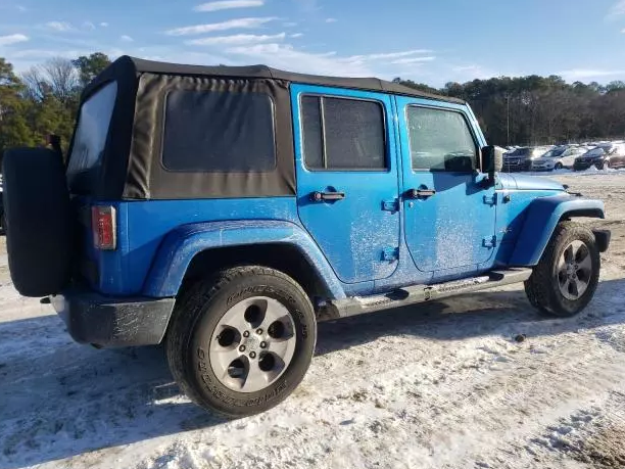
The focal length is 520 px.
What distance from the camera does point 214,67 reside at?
331 centimetres

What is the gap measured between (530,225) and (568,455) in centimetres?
249

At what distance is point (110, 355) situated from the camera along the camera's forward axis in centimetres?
427

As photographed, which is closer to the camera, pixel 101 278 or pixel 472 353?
pixel 101 278

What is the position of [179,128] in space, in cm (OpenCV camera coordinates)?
(-79, -63, 311)

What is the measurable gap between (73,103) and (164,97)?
37792 mm

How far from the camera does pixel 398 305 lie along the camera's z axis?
12.8ft

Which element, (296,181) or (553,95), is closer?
(296,181)

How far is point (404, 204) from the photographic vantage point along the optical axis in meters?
3.95

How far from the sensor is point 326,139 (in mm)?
3654

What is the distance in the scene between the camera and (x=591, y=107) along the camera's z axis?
230 ft

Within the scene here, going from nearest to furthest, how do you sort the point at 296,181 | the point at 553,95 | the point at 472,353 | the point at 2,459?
the point at 2,459 < the point at 296,181 < the point at 472,353 < the point at 553,95

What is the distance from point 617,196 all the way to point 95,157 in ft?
55.1

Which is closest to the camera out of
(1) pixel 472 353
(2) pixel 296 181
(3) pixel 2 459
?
(3) pixel 2 459

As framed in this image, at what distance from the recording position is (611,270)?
6.76 metres

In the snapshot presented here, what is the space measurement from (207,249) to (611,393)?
274cm

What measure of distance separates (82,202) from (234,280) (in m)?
1.15

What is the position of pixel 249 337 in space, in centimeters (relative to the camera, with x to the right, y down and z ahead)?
(-38, 63, 317)

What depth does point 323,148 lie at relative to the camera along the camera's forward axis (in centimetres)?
363

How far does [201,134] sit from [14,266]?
1.37 m

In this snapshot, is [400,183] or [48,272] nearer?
[48,272]

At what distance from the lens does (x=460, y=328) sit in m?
4.70

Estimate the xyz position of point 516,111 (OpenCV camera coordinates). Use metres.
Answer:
(27.13, -16.32, 69.06)
